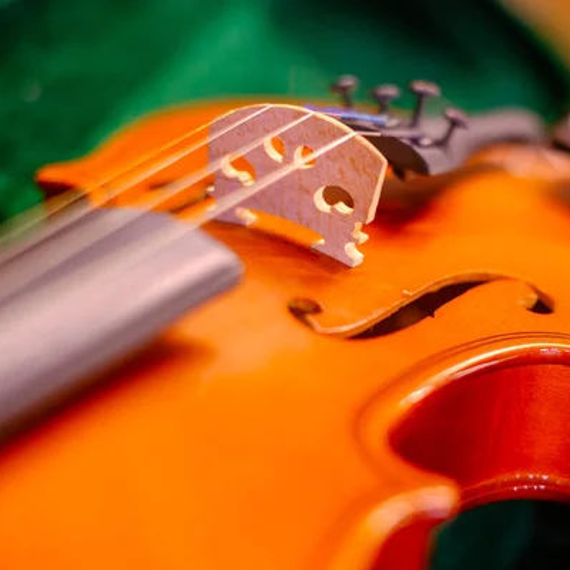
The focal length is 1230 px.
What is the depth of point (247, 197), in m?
0.268
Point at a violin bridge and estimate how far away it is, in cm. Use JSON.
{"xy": [301, 177], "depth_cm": 26.3}
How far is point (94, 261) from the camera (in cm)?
22.6
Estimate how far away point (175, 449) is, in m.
0.211
